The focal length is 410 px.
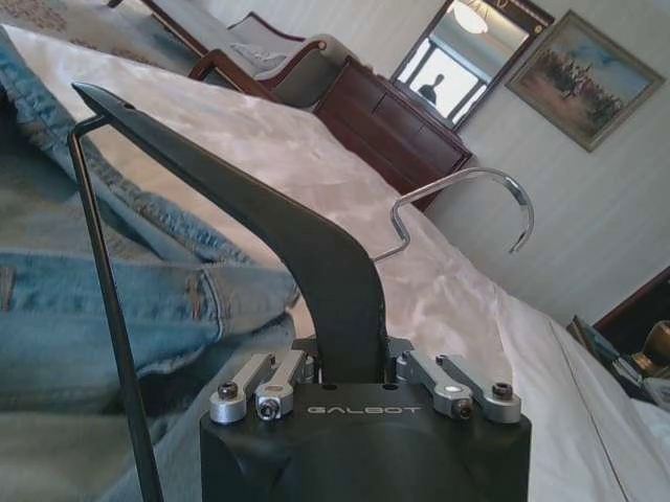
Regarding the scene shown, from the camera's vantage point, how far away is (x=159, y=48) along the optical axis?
3.289m

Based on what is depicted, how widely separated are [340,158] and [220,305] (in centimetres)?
110.9

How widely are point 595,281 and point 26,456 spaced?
3.619 m

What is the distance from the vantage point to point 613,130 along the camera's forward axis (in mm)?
2870

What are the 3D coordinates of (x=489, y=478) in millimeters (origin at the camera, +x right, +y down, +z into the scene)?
(40, 56, 101)

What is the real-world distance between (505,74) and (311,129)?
2298mm

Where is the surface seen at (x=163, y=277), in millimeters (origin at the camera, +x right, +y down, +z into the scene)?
(-119, 17, 291)

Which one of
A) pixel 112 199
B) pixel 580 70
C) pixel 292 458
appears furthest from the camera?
pixel 580 70

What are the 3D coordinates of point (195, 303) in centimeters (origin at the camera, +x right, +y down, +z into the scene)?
(-10.2, 3.8, 31.0)

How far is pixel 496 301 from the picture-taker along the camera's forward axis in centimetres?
131.8

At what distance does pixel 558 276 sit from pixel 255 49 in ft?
9.563

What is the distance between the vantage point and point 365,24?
332.3cm

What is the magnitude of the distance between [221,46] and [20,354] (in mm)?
3271

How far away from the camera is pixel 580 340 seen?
1.918 m

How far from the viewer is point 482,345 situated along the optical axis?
0.885 meters

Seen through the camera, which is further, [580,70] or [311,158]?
[580,70]

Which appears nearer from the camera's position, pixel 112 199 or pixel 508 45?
pixel 112 199

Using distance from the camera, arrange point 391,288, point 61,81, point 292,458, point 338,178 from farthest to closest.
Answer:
1. point 338,178
2. point 391,288
3. point 61,81
4. point 292,458

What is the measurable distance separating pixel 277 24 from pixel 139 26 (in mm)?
1157

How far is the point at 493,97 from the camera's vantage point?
3103 millimetres

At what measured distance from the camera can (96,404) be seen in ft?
0.901

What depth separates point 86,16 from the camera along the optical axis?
282.2cm

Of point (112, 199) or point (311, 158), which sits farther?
point (311, 158)
